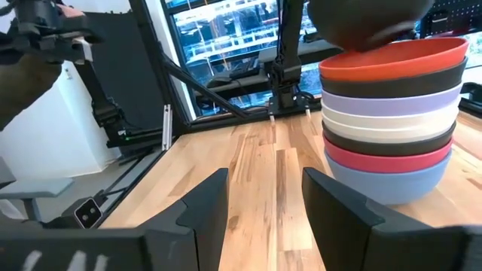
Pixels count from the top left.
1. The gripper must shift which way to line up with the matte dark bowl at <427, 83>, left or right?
Pretty sure it's right.
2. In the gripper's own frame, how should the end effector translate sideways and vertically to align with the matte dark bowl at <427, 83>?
Shift 15.6 centimetres right and 2.2 centimetres up.
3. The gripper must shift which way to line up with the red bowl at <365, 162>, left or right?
Pretty sure it's right.
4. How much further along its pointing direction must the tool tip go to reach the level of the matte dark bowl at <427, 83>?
Something like 12.9 centimetres.
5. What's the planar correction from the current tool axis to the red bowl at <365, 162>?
It's 12.2 centimetres right and 6.7 centimetres down.
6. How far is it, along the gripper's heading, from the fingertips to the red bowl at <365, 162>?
14.5 centimetres forward.
